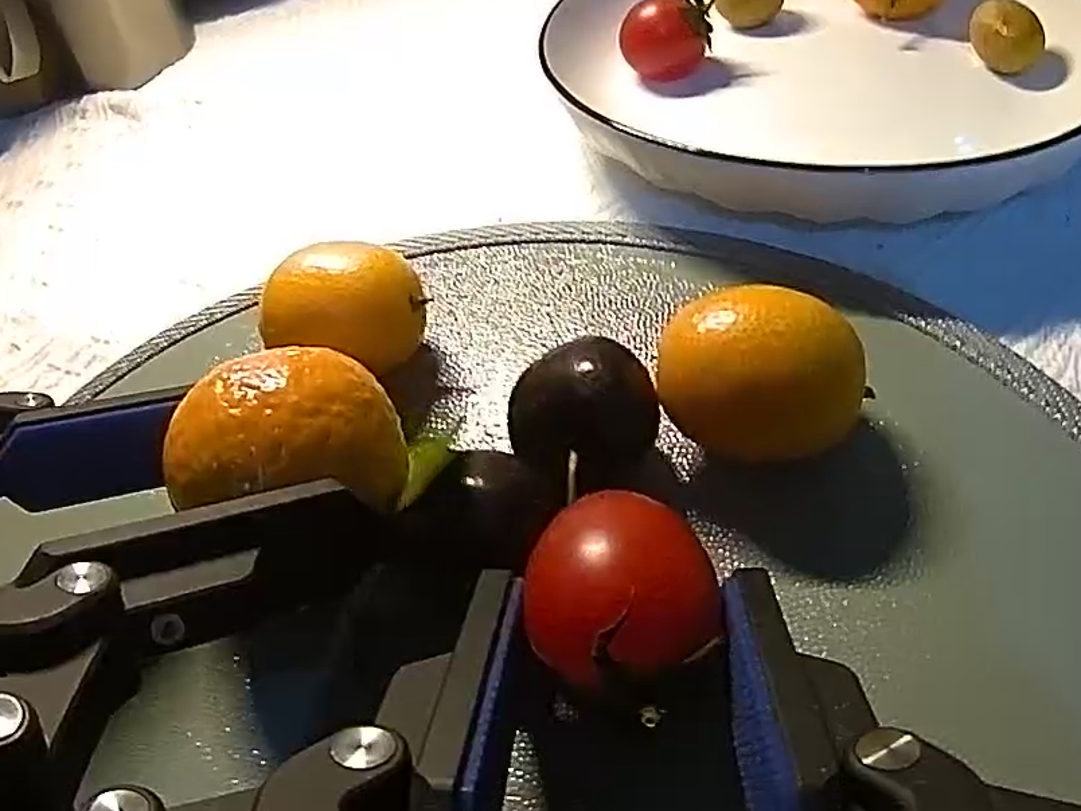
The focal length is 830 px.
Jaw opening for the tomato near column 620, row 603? 2.7 centimetres
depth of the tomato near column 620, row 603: 10.8 centimetres
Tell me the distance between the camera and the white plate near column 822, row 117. 22.7 centimetres
